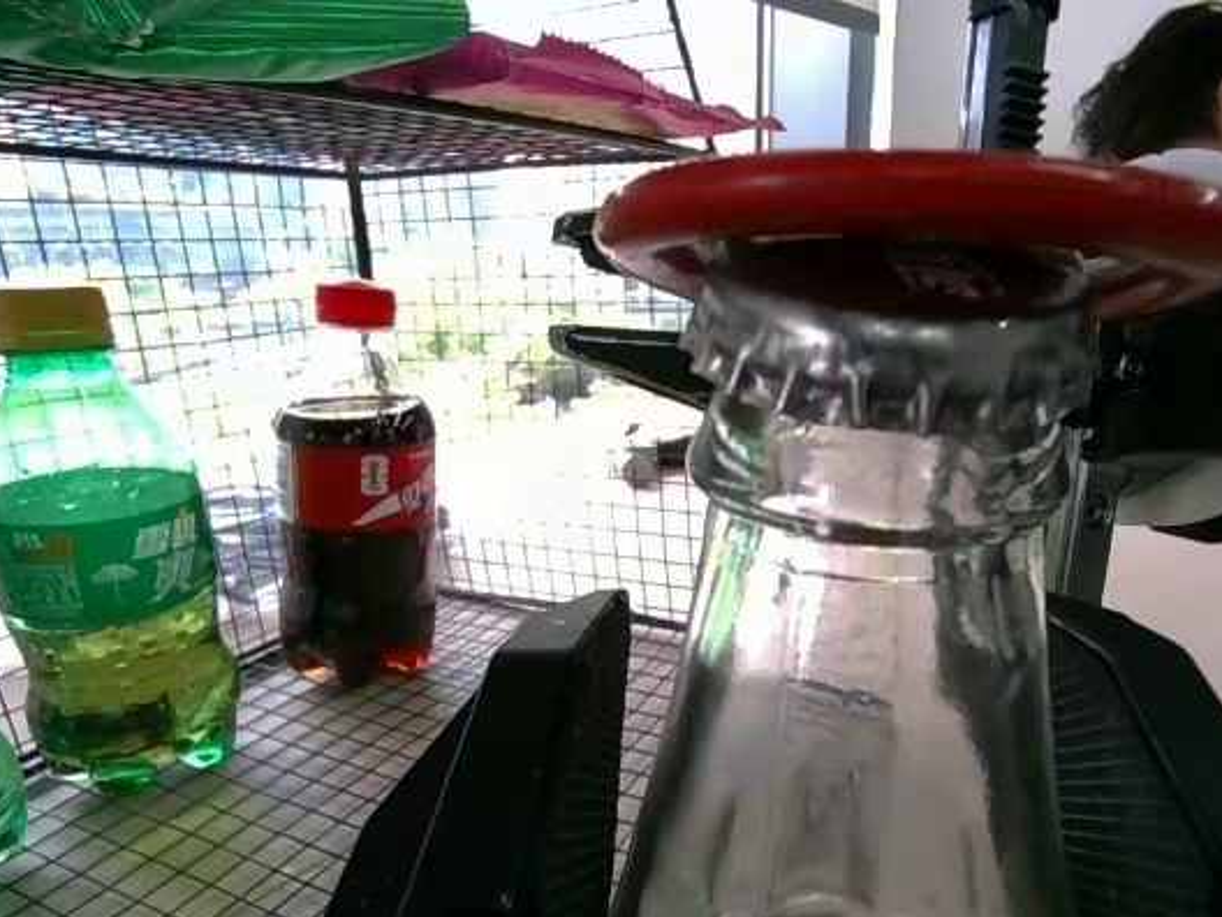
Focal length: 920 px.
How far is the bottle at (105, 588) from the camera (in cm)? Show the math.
Physical size ≈ 16.4 cm
Endpoints: (47, 290), (145, 786)
Size in the image = √((145 - 47)² + (786 - 290)²) = 506 px
Distance = focal length × physical size / size in the image = 920 × 16.4 / 506 = 29.8 cm
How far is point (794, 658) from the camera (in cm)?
7.5
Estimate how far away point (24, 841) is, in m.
0.284
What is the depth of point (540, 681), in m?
0.076
